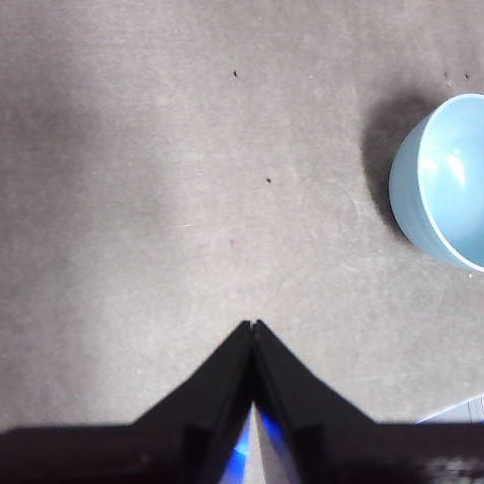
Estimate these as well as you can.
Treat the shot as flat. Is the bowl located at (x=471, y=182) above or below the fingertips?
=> The bowl located at (x=471, y=182) appears above the fingertips in the shot.
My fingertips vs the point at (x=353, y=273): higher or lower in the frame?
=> In the frame, the fingertips appear lower than the point at (x=353, y=273).
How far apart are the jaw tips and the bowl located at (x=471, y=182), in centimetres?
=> The gap from the gripper tips to the bowl located at (x=471, y=182) is around 30.3cm.
